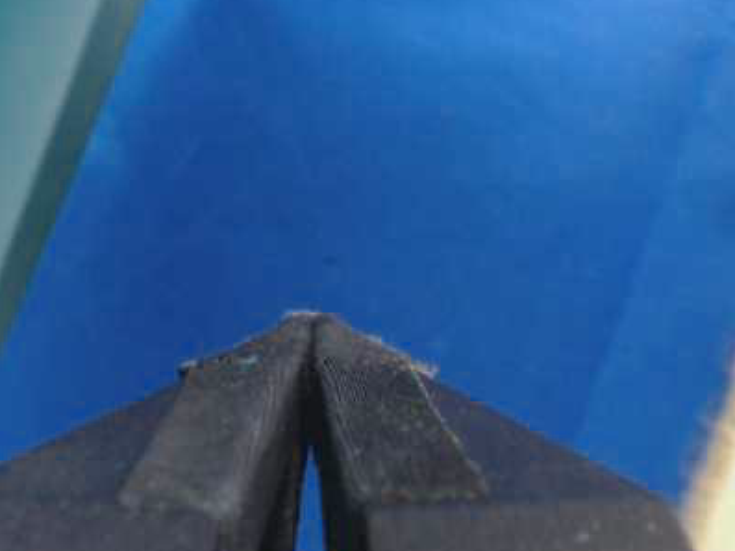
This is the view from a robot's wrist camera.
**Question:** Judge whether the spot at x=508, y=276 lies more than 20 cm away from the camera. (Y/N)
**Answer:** Y

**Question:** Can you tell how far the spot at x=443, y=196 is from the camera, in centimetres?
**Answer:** 30.9 cm

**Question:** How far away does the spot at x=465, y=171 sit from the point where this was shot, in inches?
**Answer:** 12.2 in

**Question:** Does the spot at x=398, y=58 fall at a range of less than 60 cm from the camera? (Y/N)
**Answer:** Y

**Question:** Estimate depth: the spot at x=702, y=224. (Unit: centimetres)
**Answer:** 30.2 cm

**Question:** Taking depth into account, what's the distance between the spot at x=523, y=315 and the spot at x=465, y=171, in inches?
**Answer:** 1.6 in

